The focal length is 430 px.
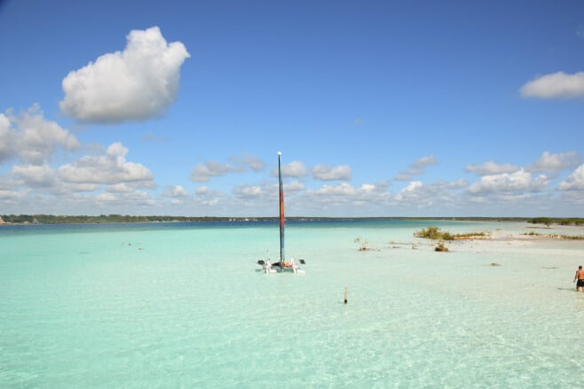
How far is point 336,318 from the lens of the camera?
23.6 m

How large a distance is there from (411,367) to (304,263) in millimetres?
30661

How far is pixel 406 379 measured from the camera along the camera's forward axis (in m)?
15.4

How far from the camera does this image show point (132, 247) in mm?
77250

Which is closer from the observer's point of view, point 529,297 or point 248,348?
point 248,348

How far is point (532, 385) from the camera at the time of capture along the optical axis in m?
14.7

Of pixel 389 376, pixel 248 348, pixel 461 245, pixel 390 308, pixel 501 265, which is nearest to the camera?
pixel 389 376

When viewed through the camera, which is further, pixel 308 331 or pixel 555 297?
pixel 555 297

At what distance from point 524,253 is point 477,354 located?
45.4 m

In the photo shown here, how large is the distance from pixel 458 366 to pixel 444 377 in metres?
1.27

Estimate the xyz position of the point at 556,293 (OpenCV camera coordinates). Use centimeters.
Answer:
(1823, 684, 2975)

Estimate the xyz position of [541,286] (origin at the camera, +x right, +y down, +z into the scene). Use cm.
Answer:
(1873, 692, 3241)

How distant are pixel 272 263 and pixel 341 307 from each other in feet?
59.3

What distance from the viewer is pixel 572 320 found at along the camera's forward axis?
22625 millimetres

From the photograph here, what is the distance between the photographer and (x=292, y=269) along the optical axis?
136ft

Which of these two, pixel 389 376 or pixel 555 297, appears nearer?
pixel 389 376

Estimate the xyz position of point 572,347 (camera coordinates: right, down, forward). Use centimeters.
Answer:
(1185, 650, 1830)

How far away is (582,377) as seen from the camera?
597 inches

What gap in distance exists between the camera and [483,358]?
17250 millimetres

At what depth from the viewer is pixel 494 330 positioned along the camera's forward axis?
2086 cm

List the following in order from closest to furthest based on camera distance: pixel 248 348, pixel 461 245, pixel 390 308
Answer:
pixel 248 348
pixel 390 308
pixel 461 245

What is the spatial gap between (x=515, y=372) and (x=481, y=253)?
1778 inches

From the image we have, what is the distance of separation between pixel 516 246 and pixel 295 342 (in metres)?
59.5
